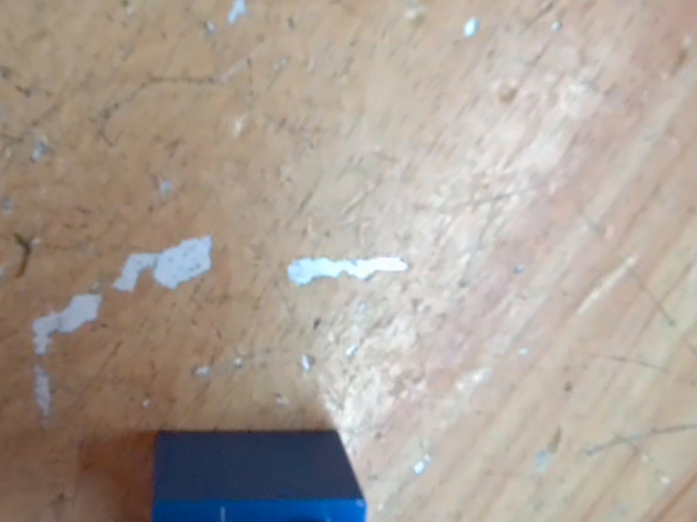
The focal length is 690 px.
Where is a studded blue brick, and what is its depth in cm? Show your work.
Position in the image: (260, 505)
Opposite edges: (152, 514), (364, 513)
Size in the image = sqrt((364 - 152)^2 + (514 - 513)^2) = 212 px
Physical size ≈ 3.1 cm
Depth = focal length * physical size / size in the image = 690 * 3.1 / 212 = 10.1 cm
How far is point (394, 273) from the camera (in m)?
0.110
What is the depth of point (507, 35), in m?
0.102
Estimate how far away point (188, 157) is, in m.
0.101
